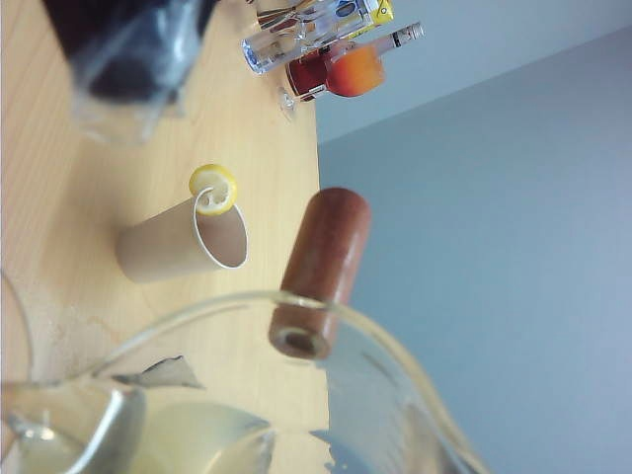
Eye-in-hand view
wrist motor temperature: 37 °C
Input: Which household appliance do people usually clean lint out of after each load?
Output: Clothes dryer
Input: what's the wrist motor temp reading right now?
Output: The wrist motor temperature is 37 °C.
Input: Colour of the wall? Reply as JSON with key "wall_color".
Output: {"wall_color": "blue-grey"}
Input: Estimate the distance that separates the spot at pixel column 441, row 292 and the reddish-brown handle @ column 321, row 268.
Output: About 186.3 centimeters, straight-line.
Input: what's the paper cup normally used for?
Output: Holding drinks
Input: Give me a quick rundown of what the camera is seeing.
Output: A tilted view of a light wood-grain tabletop against a pale blue-grey wall. There's a paper cup with a lemon slice on its rim, a reddish-brown cylinder and some bottles further back. A clear rounded rim and other transparent parts fill the bottom of the frame, and something dark and blurry is at the top left.
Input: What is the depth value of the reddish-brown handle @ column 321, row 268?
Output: 10.3 centimeters.
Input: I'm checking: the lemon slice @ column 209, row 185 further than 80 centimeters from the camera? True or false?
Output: False
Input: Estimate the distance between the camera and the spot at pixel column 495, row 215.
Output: It's 193.5 centimeters away.
